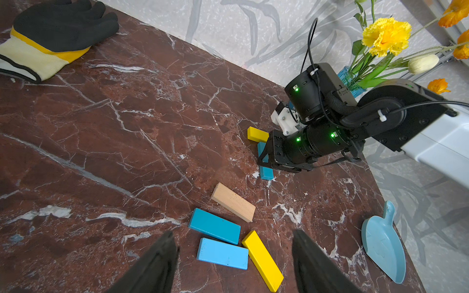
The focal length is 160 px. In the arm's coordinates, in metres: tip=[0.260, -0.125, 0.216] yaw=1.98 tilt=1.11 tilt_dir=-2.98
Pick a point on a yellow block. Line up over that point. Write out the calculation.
Yellow block: at (261, 257)
Where the gripper would land: (171, 252)
Offset right in the picture: about 0.156 m
Offset up in the picture: about -0.005 m
Picture right, in the arm's axes = (cos(yaw), sin(yaw)) = (cos(1.98), sin(1.98)) = (-0.398, 0.917)
Picture up, in the arm's axes = (-sin(yaw), cos(yaw)) = (-0.917, -0.398)
Move = offset right * picture right + offset up * picture up = 0.156 * (-0.398, 0.917) + (-0.005) * (-0.917, -0.398) = (-0.058, 0.145) m
Target = tip + move = (0.260, -0.125) + (-0.058, 0.145) = (0.202, 0.020) m
Length of the move = sqrt((-0.058)^2 + 0.145^2) = 0.156 m
Lined up already (within 0.02 m)? 0.156 >= 0.02, so no
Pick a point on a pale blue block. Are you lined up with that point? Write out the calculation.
Pale blue block: at (217, 252)
Where the gripper would land: (171, 252)
Offset right in the picture: about 0.070 m
Offset up in the picture: about 0.000 m
Picture right, in the arm's axes = (cos(yaw), sin(yaw)) = (cos(1.98), sin(1.98)) = (-0.398, 0.917)
Picture up, in the arm's axes = (-sin(yaw), cos(yaw)) = (-0.917, -0.398)
Move = offset right * picture right + offset up * picture up = 0.070 * (-0.398, 0.917) + 0.000 * (-0.917, -0.398) = (-0.028, 0.064) m
Target = tip + move = (0.260, -0.125) + (-0.028, 0.064) = (0.232, -0.061) m
Length of the move = sqrt((-0.028)^2 + 0.064^2) = 0.070 m
Lined up (within 0.02 m)? 0.070 >= 0.02, so no
